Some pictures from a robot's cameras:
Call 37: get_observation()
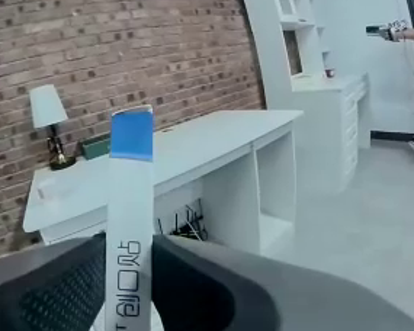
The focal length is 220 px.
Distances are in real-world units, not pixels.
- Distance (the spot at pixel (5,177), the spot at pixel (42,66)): 62.0cm
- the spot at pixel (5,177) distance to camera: 78.7cm
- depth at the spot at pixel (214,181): 131.8cm
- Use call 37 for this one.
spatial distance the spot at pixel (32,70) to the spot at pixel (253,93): 172.1cm
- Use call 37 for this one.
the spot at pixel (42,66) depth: 80.3cm
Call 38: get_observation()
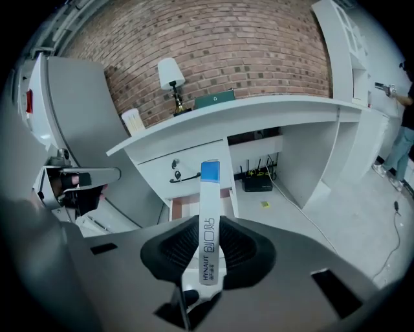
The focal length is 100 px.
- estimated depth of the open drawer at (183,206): 47.8cm
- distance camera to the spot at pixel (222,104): 16.7cm
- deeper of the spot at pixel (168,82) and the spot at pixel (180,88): the spot at pixel (180,88)
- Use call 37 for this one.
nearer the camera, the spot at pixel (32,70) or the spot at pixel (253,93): the spot at pixel (32,70)
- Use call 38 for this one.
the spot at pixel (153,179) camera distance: 35.7cm
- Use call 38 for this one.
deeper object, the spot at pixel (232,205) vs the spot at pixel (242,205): the spot at pixel (242,205)
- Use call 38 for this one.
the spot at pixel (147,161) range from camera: 31.6cm
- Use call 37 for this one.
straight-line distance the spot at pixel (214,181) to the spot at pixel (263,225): 44.8cm
